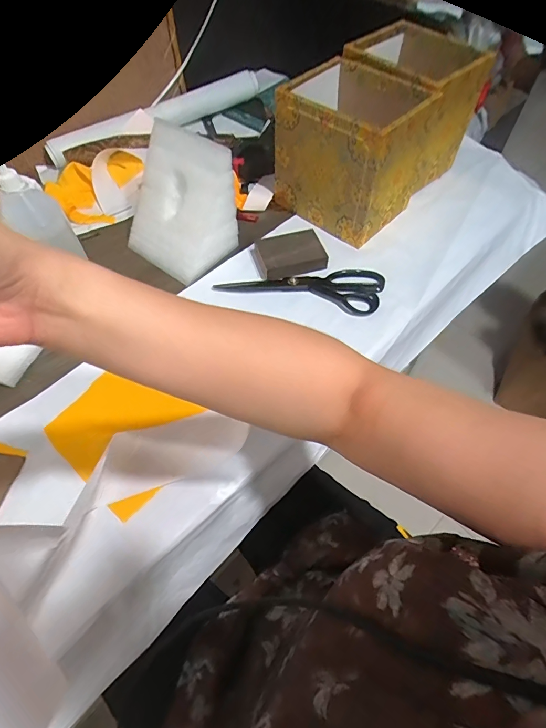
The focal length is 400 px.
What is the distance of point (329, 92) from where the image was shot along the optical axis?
0.654 metres

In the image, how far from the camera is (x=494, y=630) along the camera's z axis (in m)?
0.171

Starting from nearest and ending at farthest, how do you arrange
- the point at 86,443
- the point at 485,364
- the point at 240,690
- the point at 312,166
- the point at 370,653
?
the point at 370,653
the point at 240,690
the point at 86,443
the point at 312,166
the point at 485,364

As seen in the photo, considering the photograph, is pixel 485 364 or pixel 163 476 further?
pixel 485 364

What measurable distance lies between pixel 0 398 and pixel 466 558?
1.740ft

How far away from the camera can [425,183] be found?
719mm

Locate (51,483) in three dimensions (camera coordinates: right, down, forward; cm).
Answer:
(-24.1, 13.0, 43.4)

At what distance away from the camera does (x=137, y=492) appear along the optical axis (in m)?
0.434

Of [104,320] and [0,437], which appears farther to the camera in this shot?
[0,437]

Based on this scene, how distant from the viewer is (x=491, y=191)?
0.718 m

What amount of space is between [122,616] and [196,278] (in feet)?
1.414

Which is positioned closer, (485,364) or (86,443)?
(86,443)

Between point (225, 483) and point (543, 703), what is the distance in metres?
0.333

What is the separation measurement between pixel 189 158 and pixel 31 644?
56.1 cm

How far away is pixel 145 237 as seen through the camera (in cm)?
62.4

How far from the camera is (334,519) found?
1.679 ft

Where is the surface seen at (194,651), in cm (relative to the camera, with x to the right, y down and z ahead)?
(-8.7, 31.7, 44.1)

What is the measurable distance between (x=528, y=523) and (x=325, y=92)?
69.9cm

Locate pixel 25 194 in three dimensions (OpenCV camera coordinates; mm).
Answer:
(-303, -208, 489)

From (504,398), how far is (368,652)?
1259 millimetres

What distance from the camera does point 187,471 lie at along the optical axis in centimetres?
44.5

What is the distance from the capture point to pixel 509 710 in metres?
0.149

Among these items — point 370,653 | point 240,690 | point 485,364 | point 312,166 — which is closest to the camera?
point 370,653
